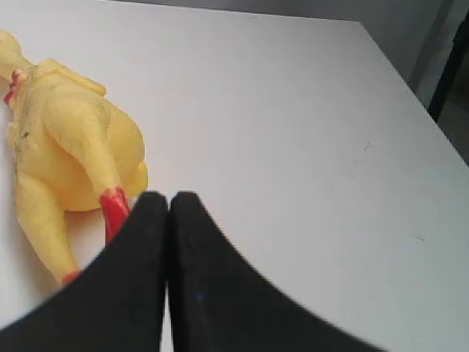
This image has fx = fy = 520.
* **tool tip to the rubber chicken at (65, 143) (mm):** 200
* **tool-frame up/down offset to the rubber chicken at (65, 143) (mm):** down: 53
